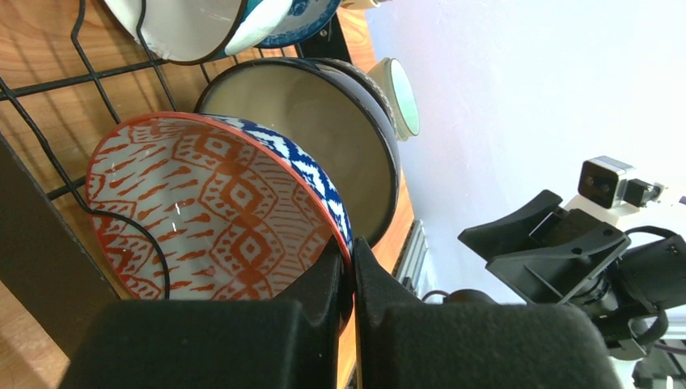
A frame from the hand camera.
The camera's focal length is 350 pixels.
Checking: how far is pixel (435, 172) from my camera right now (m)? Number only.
0.759
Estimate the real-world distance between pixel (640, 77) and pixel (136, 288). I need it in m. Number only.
0.779
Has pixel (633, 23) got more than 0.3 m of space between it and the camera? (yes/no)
yes
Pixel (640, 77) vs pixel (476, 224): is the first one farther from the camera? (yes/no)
no
